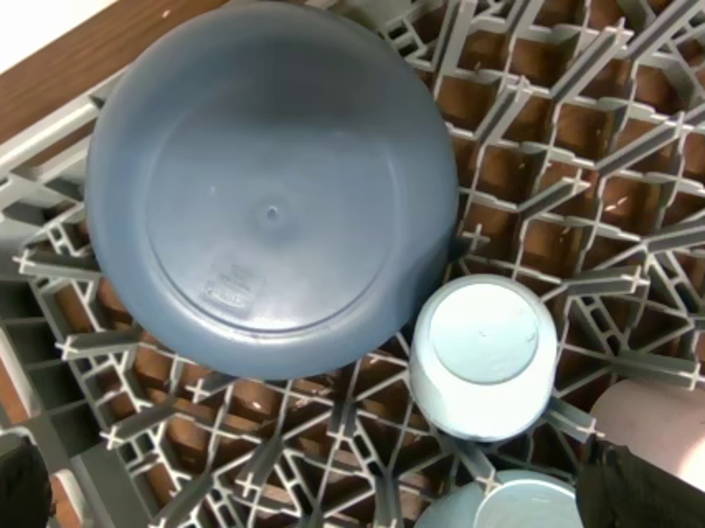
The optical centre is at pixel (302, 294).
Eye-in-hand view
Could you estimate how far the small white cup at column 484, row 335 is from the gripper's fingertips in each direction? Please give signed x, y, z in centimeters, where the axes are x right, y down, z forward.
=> (7.6, -1.8, 12.9)
